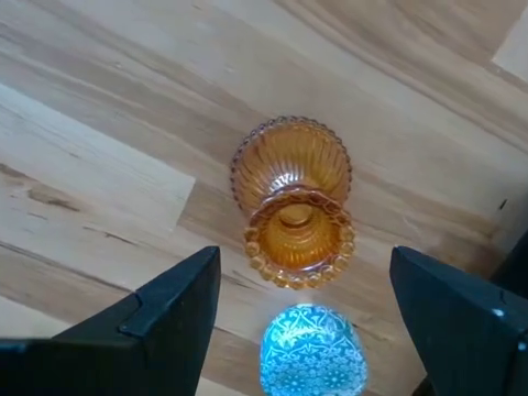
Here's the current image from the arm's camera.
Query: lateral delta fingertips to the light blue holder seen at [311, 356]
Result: right: 9 millimeters
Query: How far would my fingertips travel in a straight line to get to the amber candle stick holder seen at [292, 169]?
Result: 59 millimeters
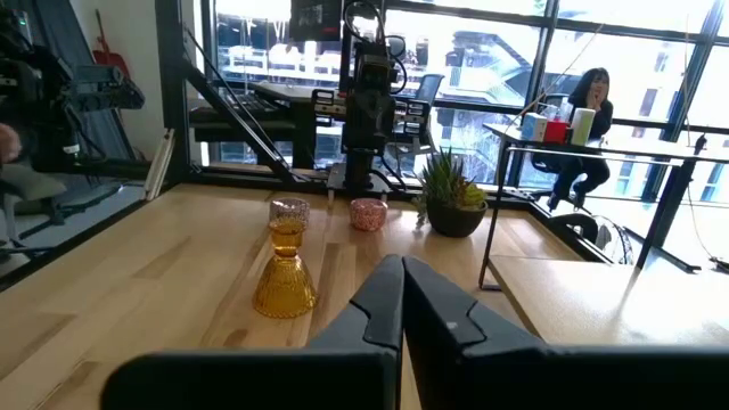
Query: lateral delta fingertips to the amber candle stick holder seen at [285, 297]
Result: left: 99 millimeters
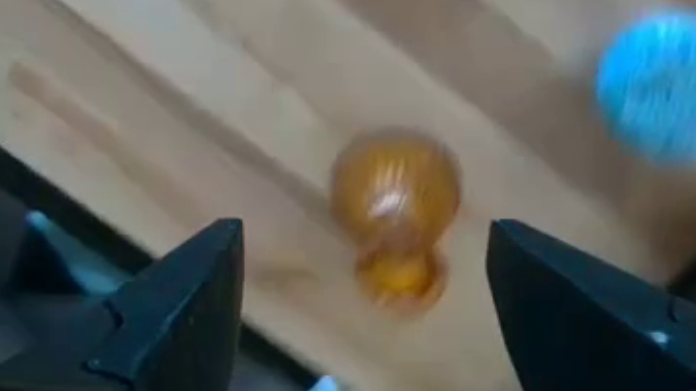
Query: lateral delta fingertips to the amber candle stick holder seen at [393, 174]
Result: right: 28 millimeters
